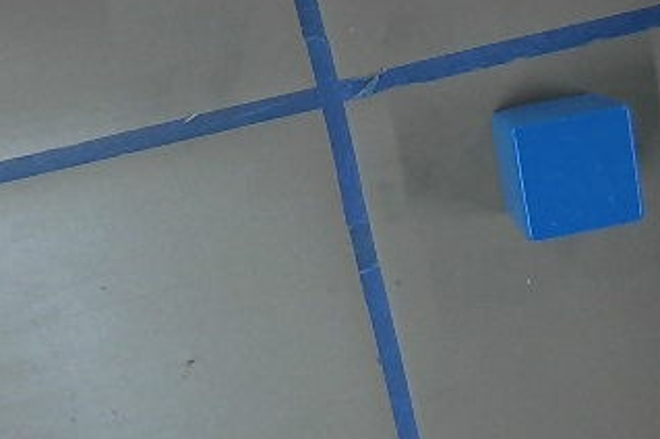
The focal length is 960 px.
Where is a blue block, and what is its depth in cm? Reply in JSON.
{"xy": [567, 160], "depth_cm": 39.0}
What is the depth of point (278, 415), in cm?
46.6
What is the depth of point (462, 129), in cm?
43.9
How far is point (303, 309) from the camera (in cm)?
45.5
